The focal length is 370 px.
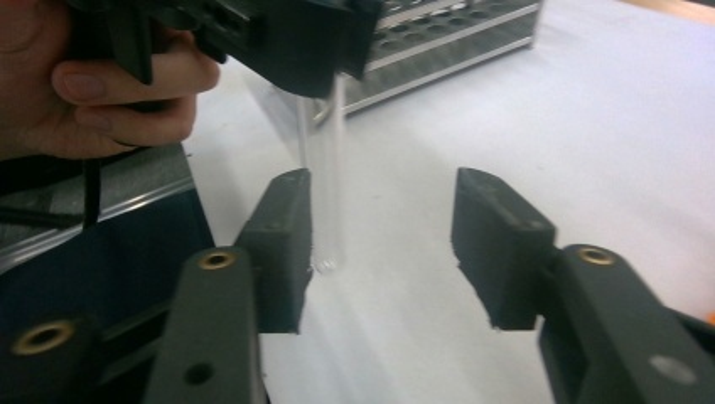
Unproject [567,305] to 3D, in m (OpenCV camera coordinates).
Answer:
(0.039, 0.020, 0.068)

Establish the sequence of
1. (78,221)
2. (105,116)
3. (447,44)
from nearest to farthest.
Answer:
1. (105,116)
2. (447,44)
3. (78,221)

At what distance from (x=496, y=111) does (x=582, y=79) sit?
9.0 centimetres

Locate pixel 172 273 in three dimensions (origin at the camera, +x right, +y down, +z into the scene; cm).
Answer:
(-12.7, 5.0, 25.1)

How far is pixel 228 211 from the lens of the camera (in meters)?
0.25

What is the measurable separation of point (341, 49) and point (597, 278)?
7.2 centimetres

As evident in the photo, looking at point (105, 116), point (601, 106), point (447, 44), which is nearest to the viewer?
point (105, 116)

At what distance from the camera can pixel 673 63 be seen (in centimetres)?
31.8

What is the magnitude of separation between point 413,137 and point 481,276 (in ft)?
0.67

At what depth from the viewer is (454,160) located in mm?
260

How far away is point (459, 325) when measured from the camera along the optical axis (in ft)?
0.59

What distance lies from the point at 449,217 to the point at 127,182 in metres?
1.32

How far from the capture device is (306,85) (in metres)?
0.09

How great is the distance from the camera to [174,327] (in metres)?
0.06

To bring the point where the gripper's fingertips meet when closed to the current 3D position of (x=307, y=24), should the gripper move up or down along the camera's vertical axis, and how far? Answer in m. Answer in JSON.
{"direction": "up", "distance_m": 0.048}

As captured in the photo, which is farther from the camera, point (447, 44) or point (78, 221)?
point (78, 221)

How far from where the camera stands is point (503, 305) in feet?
0.27

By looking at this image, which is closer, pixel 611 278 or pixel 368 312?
pixel 611 278

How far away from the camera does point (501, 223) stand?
0.268 feet

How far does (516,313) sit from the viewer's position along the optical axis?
0.274 feet

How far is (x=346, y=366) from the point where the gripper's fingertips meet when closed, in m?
0.09

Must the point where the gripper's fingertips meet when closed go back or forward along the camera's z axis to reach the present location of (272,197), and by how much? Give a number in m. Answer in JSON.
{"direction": "back", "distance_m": 0.022}

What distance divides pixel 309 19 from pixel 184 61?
0.10 m

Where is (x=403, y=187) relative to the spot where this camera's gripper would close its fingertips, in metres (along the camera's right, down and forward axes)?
(0.023, -0.016, 0.135)

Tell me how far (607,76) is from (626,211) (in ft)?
0.53

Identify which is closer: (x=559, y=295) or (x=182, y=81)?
(x=559, y=295)

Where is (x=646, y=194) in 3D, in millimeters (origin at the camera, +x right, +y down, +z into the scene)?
(177, -4, 223)
